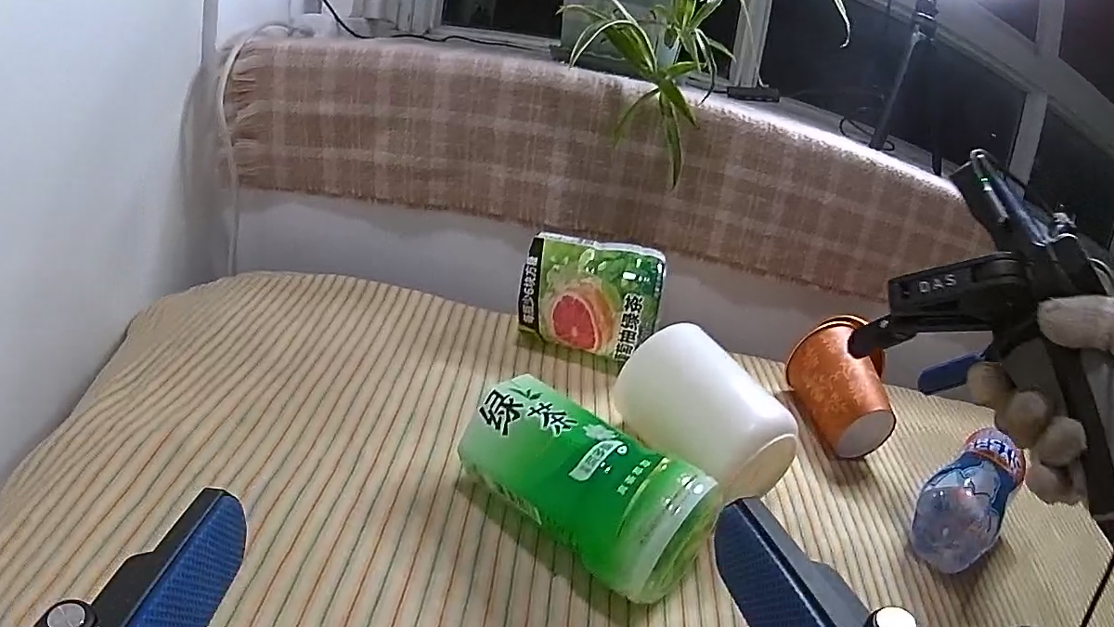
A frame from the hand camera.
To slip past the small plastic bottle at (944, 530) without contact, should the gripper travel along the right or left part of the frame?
left
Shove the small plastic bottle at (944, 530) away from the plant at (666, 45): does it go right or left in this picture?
right
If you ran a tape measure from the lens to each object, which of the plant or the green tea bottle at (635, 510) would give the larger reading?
the plant
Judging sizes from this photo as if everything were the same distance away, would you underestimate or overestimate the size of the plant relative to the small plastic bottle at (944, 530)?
underestimate
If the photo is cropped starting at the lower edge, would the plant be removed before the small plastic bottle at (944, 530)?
no
